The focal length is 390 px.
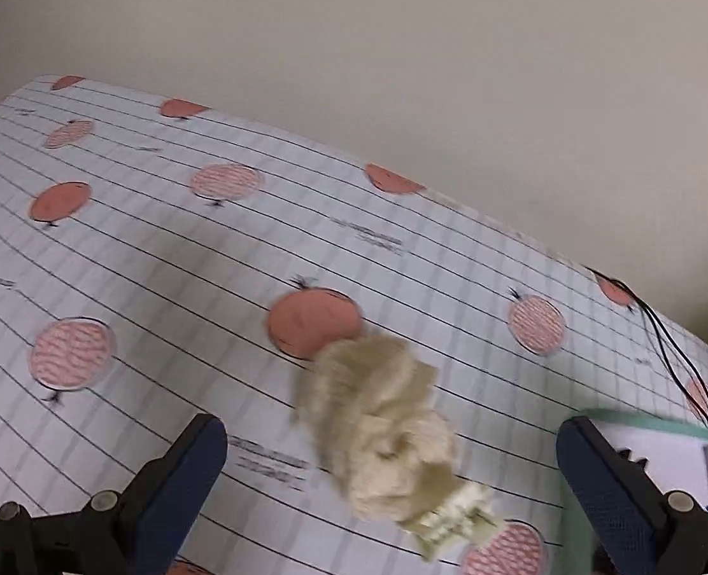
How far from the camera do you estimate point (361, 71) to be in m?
0.388

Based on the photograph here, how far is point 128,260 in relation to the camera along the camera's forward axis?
0.279 metres

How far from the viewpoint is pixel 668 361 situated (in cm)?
33.6

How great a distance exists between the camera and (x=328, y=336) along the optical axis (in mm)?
275

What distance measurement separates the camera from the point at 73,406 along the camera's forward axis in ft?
0.651

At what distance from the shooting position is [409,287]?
12.65 inches

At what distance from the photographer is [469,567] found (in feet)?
0.613

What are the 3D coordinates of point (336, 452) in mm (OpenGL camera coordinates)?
(-11, -90, -200)

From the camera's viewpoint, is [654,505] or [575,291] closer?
[654,505]

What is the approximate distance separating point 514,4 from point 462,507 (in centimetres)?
42.3

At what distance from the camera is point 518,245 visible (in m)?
0.392

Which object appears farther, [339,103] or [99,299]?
[339,103]

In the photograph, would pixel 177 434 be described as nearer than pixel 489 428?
Yes

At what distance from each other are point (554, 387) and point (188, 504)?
295 millimetres

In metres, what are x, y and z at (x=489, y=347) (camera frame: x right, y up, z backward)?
(0.109, -0.048, -0.299)

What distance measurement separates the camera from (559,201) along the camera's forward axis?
0.405m

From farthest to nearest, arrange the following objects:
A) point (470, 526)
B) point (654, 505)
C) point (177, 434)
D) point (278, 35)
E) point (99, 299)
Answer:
point (278, 35), point (99, 299), point (177, 434), point (470, 526), point (654, 505)

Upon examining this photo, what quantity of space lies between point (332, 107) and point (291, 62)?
0.077 metres

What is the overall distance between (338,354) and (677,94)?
0.420m

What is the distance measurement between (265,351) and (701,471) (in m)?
0.440

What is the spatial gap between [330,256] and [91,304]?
0.199 meters

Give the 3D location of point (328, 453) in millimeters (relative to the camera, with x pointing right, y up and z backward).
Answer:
(-16, -95, -210)

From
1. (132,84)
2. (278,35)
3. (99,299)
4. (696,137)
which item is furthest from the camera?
(132,84)
